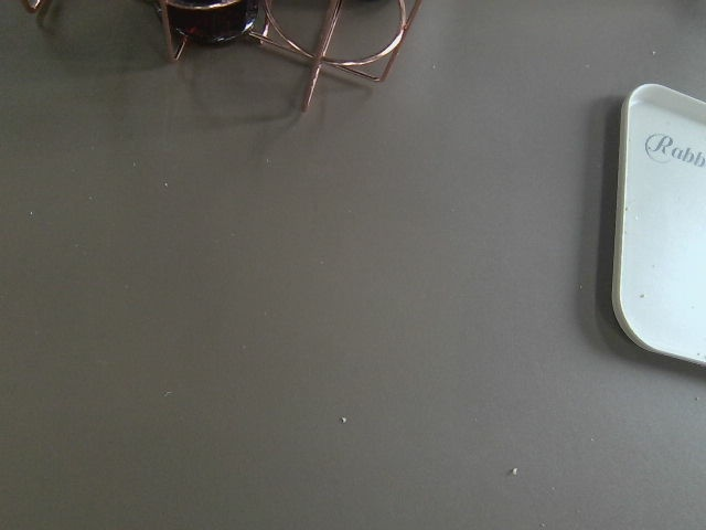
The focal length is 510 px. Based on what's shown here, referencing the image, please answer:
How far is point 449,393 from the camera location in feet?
1.057

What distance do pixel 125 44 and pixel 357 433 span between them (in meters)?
0.284

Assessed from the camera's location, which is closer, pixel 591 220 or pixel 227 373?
pixel 227 373

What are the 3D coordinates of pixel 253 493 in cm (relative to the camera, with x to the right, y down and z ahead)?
(-5.5, 12.3, 28.1)

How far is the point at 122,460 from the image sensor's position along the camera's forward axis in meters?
0.270

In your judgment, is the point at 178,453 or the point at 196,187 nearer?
the point at 178,453

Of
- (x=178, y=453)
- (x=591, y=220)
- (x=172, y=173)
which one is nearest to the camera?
(x=178, y=453)

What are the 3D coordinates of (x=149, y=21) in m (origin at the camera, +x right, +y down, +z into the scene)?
(-0.135, -0.163, 0.338)

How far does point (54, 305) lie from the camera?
28.0cm

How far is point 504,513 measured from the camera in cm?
31.1

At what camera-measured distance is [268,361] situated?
301 mm

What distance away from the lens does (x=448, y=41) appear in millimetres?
393

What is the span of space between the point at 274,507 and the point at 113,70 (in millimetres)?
281

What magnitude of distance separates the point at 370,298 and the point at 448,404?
0.269 ft

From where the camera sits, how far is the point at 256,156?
13.05 inches

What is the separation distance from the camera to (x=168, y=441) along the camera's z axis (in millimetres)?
277

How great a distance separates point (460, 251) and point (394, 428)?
0.125 m

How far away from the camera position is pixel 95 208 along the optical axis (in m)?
0.299

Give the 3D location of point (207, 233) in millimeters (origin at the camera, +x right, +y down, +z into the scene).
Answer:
(-88, -21, 311)

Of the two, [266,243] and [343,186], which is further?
[343,186]

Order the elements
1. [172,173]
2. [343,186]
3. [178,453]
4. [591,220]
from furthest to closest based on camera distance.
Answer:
[591,220] → [343,186] → [172,173] → [178,453]

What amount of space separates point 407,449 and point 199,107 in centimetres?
25.1

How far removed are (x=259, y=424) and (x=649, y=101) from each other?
39.4 centimetres
